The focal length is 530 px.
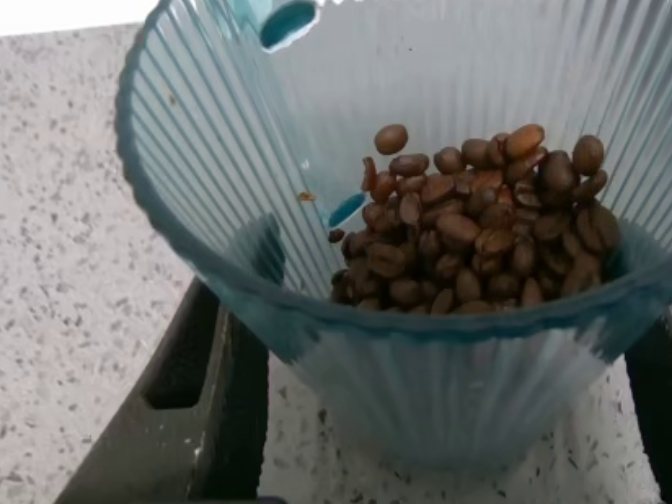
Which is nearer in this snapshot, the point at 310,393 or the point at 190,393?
the point at 190,393

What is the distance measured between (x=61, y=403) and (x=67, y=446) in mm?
14

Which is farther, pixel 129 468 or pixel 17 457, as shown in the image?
pixel 17 457

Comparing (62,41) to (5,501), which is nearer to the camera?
(5,501)

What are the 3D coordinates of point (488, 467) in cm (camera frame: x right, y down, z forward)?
(4.1, 5.8, 13.8)

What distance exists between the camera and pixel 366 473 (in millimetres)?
144

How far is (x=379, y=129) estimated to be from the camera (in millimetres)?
136

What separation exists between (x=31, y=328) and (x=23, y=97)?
12.3cm

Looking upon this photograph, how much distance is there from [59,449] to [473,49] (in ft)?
0.53

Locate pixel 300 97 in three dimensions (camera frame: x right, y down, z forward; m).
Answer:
(-0.008, -0.036, 0.123)

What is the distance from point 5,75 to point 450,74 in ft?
0.76

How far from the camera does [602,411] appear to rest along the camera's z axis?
0.456ft

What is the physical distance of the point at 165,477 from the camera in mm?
71

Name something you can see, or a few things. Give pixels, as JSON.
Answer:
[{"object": "solid", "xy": [478, 221]}, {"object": "cup", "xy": [454, 374]}]

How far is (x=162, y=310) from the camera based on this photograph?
0.18 m

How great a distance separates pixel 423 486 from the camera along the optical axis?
13.9 centimetres

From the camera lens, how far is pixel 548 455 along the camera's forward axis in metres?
0.14

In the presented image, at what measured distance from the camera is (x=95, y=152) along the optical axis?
0.23 meters
